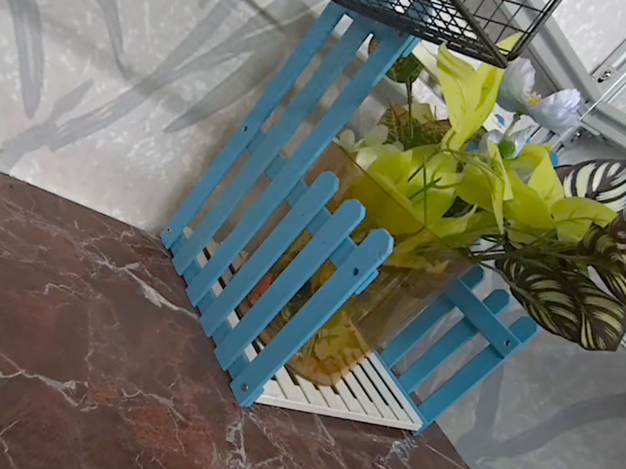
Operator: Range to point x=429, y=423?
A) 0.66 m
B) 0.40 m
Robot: A
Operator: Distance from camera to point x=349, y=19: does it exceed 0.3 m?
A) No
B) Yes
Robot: B
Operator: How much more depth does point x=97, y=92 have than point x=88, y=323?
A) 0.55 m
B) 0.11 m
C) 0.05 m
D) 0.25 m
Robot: B
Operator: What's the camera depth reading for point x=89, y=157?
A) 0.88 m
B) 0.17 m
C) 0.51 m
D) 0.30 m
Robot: C
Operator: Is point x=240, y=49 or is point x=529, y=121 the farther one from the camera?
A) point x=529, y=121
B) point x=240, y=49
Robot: B
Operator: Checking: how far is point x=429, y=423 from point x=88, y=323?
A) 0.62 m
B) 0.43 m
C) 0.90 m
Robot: B
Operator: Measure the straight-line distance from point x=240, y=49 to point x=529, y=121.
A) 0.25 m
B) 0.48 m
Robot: A
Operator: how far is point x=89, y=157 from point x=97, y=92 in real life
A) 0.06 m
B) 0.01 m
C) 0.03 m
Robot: A
